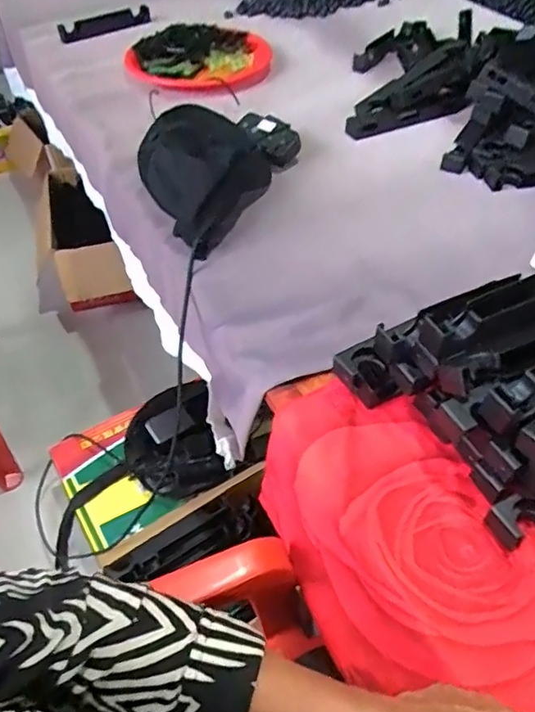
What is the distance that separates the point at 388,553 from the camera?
421mm

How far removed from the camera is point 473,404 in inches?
16.84

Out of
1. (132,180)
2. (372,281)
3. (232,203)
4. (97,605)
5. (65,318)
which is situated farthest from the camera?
(65,318)

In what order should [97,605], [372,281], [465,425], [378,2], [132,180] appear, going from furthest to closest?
[378,2] → [132,180] → [372,281] → [465,425] → [97,605]

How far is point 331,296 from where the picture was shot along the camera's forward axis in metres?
0.612

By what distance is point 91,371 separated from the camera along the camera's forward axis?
5.221 ft

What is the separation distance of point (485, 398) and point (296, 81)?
772mm

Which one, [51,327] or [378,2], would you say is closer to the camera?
[378,2]

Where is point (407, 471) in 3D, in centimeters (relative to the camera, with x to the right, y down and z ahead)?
(11.8, 9.8, 46.9)

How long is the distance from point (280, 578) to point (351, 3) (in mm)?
1244

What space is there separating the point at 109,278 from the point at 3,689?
115.1 cm

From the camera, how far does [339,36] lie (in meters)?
1.201

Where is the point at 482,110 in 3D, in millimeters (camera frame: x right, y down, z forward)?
(307, -351, 814)

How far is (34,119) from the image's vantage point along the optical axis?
175.3 centimetres

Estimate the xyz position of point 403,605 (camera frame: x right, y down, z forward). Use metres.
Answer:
(0.099, 0.182, 0.403)

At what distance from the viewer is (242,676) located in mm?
302

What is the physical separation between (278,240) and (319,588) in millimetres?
420

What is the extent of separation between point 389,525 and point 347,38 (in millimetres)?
1115

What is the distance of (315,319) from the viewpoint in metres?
0.584

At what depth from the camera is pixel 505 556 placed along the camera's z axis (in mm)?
423

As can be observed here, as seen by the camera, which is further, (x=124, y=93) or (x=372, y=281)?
(x=124, y=93)

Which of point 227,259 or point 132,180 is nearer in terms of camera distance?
point 227,259

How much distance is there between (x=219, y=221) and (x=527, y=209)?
0.390 metres
